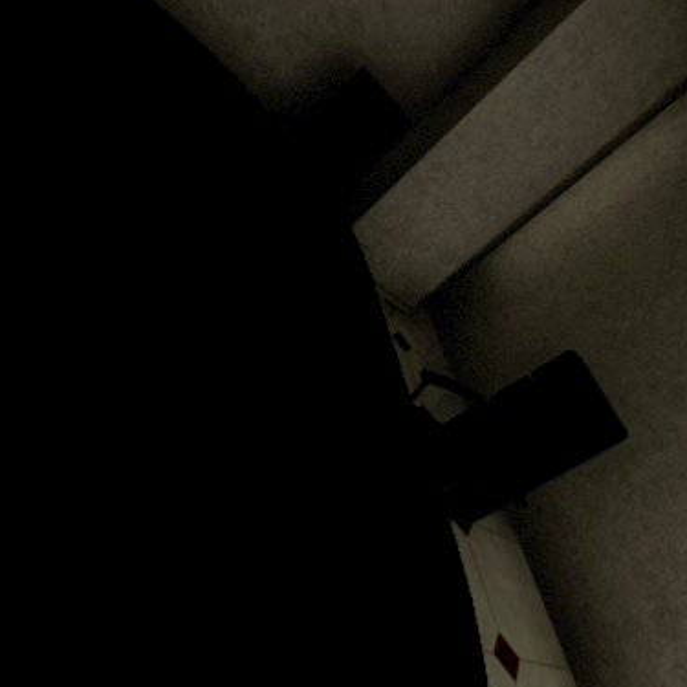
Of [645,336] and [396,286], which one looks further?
[396,286]

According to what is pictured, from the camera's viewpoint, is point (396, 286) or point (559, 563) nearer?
point (559, 563)

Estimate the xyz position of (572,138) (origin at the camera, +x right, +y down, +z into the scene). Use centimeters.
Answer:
(161, -144, 409)

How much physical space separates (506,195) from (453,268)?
714 mm

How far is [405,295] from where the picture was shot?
4.86m

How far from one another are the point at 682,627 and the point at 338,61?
385 centimetres

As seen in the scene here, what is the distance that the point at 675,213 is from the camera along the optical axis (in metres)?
4.02

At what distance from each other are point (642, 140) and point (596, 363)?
1.87m

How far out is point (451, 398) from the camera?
178 inches

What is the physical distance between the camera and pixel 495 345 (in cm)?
468

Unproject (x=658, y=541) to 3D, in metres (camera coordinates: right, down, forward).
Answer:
(1.73, 1.08, 3.24)

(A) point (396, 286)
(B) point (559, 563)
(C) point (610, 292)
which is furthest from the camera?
(A) point (396, 286)

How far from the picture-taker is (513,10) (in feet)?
12.5

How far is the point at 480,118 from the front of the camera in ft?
12.7

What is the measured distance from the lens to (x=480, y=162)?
410 cm

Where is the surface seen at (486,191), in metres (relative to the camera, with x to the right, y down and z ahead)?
(1.05, -1.12, 4.28)

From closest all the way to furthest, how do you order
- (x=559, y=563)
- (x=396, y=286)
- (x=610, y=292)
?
(x=559, y=563), (x=610, y=292), (x=396, y=286)

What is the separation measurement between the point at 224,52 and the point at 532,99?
203 cm

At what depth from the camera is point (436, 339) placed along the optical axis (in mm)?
5136

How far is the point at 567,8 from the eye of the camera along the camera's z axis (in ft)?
11.6

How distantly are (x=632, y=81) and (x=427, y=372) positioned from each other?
2.71m

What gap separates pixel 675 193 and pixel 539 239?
1.03 meters
